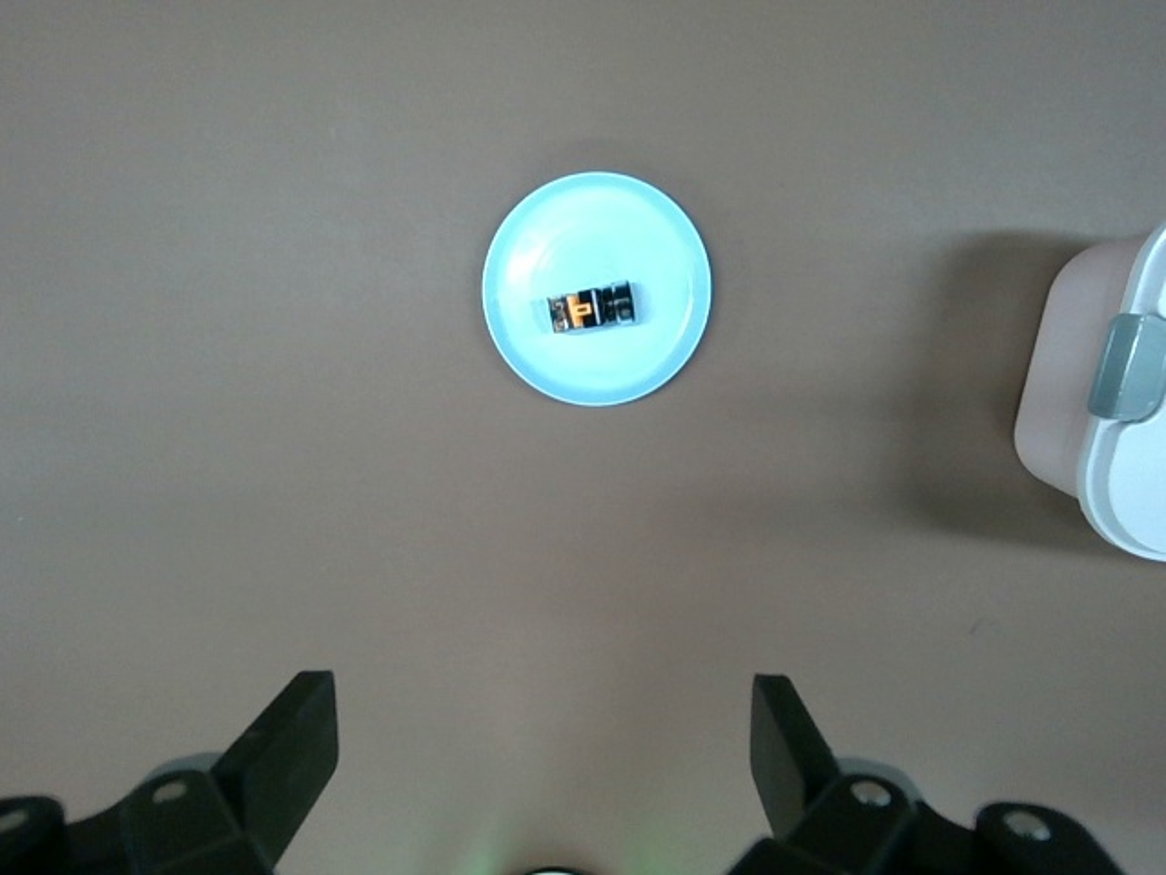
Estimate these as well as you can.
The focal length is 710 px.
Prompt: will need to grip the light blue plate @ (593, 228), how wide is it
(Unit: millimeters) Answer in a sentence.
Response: The real-world width of the light blue plate @ (593, 228) is close to 184 millimetres.

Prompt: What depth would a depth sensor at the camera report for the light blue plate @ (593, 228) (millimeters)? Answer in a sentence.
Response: The camera is separated from the light blue plate @ (593, 228) by 571 millimetres.

